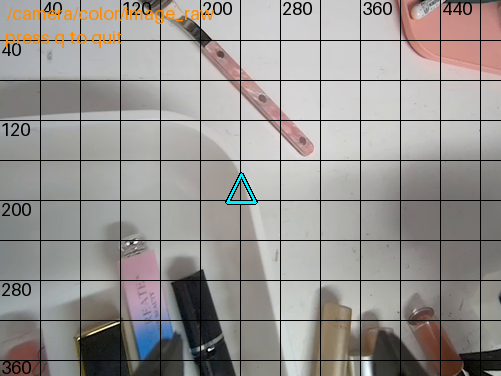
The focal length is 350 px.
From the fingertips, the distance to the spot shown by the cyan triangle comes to 103 mm.
